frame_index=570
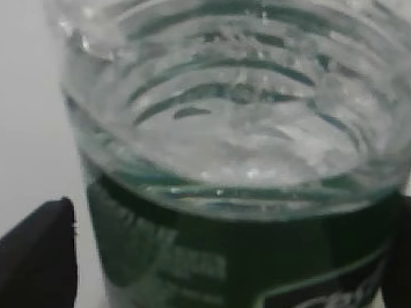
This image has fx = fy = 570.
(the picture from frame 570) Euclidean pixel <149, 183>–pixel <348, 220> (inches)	1.1
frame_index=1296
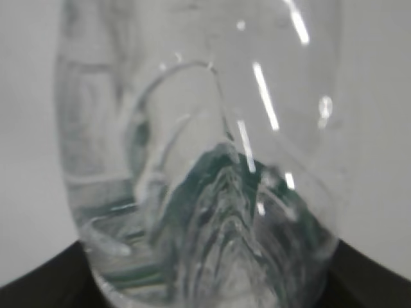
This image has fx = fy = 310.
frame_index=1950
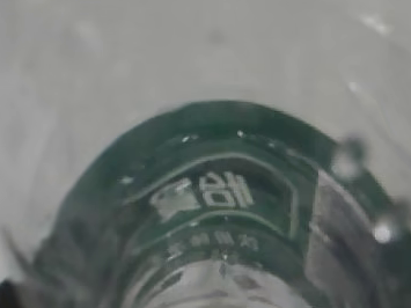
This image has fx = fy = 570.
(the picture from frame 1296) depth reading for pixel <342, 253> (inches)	3.2
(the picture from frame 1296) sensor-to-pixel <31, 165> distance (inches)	12.6
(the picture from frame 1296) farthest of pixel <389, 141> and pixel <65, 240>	pixel <65, 240>
